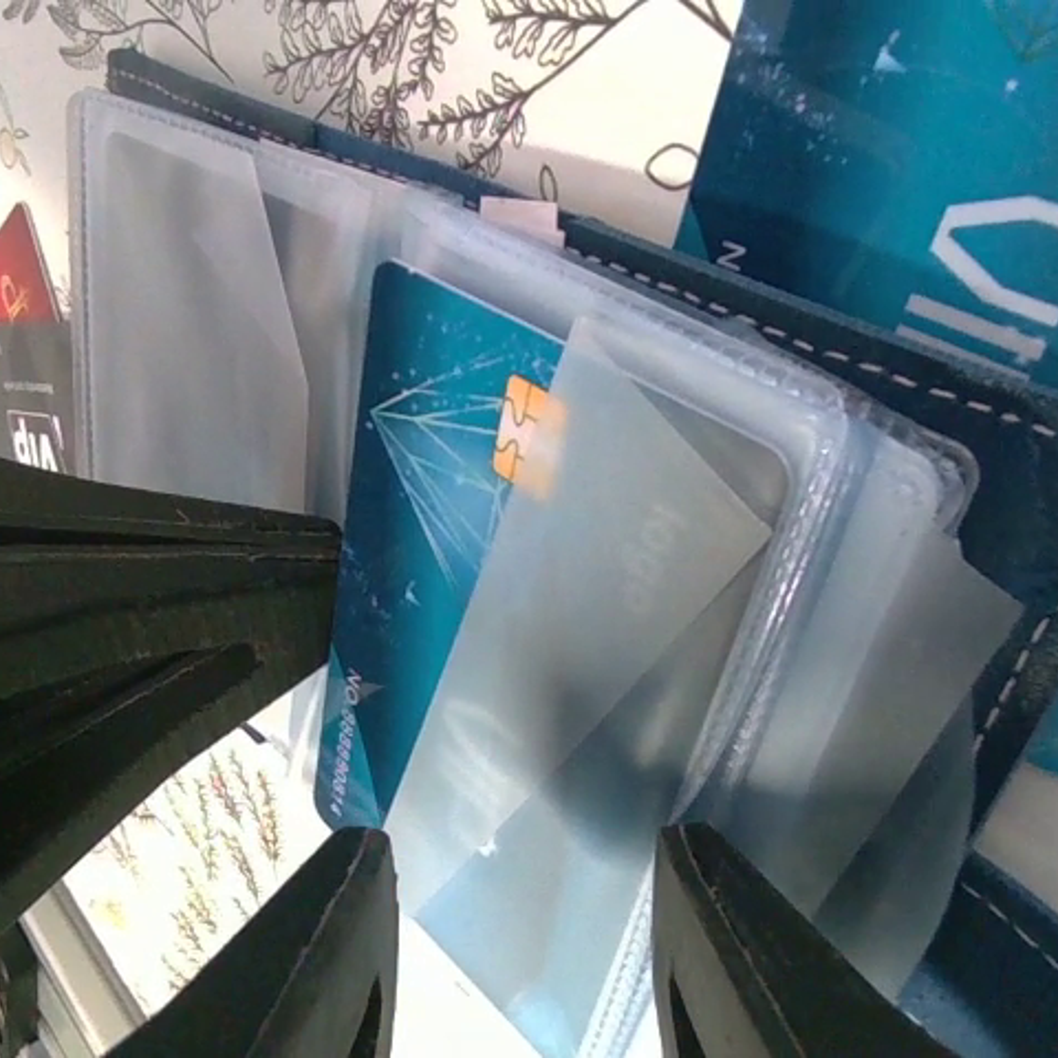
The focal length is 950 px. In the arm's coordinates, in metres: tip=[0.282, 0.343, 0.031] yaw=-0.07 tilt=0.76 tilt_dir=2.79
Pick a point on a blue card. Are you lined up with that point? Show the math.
Blue card: at (457, 362)
Going straight down, the gripper lands at: (594, 837)
Offset right in the picture ≈ -0.017 m
Offset up in the picture ≈ 0.049 m
Picture right, in the arm's axes = (cos(yaw), sin(yaw)) = (cos(-0.07), sin(-0.07)) = (0.998, -0.070)
Picture up, in the arm's axes = (-sin(yaw), cos(yaw)) = (0.070, 0.998)
Move = offset right · picture right + offset up · picture up = -0.017 · (0.998, -0.070) + 0.049 · (0.070, 0.998) = (-0.014, 0.050) m
New position = tip + move = (0.282, 0.343) + (-0.014, 0.050) = (0.268, 0.393) m
Length of the move = √((-0.014)² + 0.050²) = 0.052 m
Lined up (within 0.02 m)? 0.052 ≥ 0.02, so no
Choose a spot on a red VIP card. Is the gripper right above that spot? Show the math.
Red VIP card: at (3, 292)
Going straight down, the gripper lands at: (594, 837)
Offset right in the picture ≈ -0.179 m
Offset up in the picture ≈ 0.060 m
Picture right, in the arm's axes = (cos(yaw), sin(yaw)) = (cos(-0.07), sin(-0.07)) = (0.998, -0.070)
Picture up, in the arm's axes = (-sin(yaw), cos(yaw)) = (0.070, 0.998)
Move = offset right · picture right + offset up · picture up = -0.179 · (0.998, -0.070) + 0.060 · (0.070, 0.998) = (-0.174, 0.072) m
New position = tip + move = (0.282, 0.343) + (-0.174, 0.072) = (0.108, 0.415) m
Length of the move = √((-0.174)² + 0.072²) = 0.188 m
Lined up (within 0.02 m)? 0.188 ≥ 0.02, so no
